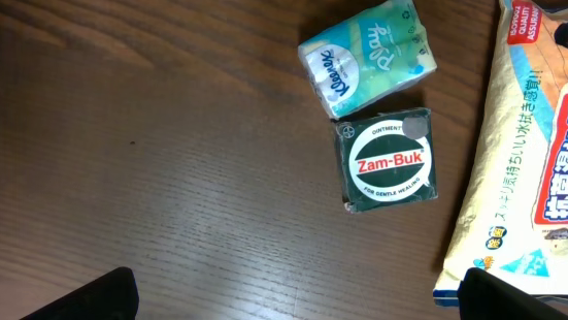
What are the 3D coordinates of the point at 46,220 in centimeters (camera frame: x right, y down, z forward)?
(-17.8, 4.5, 25.4)

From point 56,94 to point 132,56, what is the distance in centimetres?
6.1

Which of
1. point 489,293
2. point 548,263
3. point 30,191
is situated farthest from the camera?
point 30,191

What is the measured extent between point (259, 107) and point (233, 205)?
0.075 metres

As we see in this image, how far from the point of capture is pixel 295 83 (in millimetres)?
238

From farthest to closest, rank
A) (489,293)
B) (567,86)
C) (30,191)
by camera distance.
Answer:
1. (30,191)
2. (567,86)
3. (489,293)

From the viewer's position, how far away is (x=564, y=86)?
0.640ft

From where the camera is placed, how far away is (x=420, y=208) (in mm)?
253

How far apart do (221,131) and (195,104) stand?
0.026 metres

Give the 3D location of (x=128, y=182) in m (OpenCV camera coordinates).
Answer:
(-0.115, 0.016, 0.250)

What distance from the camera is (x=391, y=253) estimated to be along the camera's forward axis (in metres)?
0.259

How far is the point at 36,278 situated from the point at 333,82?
26.9cm

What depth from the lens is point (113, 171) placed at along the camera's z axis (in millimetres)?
248

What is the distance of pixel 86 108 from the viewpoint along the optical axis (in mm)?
241

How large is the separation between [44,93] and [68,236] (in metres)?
0.106

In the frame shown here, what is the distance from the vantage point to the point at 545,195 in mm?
207

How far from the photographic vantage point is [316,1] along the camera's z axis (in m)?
0.229

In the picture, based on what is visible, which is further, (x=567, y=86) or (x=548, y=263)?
(x=548, y=263)

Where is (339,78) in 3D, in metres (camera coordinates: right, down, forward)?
(0.034, -0.050, 0.207)

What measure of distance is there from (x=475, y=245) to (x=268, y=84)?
0.598 ft

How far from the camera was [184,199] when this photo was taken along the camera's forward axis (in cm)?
25.2

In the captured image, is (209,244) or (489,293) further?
(209,244)

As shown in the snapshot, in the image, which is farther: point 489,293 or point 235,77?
point 235,77
